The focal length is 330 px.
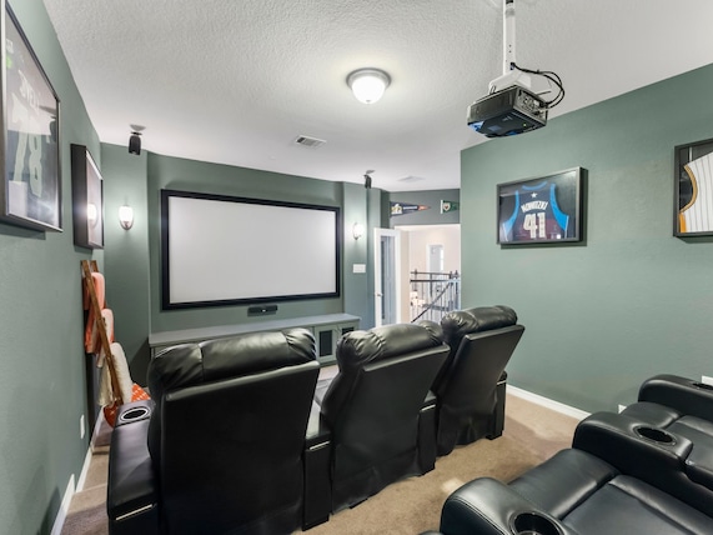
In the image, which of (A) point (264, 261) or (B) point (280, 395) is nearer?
(B) point (280, 395)

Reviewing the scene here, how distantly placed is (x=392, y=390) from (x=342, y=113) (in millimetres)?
2377

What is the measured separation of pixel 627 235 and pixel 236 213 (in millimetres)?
4327

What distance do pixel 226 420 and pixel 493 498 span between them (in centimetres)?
97

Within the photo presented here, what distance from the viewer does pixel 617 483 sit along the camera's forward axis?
1.32m

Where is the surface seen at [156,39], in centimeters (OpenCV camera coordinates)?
(-117, -134, 195)

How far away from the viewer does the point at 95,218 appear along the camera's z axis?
9.01ft

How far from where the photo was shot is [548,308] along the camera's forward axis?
3.15 meters

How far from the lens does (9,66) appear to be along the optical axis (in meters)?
1.12

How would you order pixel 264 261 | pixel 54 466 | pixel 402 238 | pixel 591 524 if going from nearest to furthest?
pixel 591 524, pixel 54 466, pixel 264 261, pixel 402 238

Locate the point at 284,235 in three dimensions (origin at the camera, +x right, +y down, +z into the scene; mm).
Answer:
(-1069, -474, 4894)

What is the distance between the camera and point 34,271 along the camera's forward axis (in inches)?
59.5

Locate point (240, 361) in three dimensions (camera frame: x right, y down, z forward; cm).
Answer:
(-45, 37, 129)

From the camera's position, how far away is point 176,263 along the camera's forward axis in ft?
13.6

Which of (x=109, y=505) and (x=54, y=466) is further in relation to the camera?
(x=54, y=466)

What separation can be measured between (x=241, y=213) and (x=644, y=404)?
448cm

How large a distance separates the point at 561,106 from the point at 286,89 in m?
2.37

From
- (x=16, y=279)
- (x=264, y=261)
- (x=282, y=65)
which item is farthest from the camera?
(x=264, y=261)

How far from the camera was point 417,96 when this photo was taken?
2.61 metres

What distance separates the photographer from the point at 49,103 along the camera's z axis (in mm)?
1623

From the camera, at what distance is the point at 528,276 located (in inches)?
130

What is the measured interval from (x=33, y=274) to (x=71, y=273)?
790 mm

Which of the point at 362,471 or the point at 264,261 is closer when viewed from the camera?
the point at 362,471
